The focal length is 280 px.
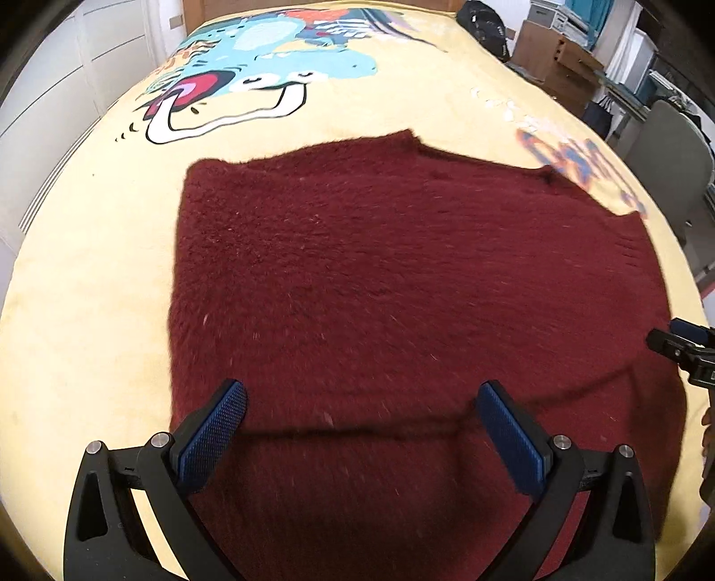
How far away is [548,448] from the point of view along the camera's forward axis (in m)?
0.063

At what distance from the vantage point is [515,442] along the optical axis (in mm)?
81

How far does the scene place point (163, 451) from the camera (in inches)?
2.45

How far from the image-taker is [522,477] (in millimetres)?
67

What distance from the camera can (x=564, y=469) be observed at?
0.169ft

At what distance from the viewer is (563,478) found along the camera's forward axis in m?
0.048

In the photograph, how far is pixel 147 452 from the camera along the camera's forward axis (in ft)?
0.192
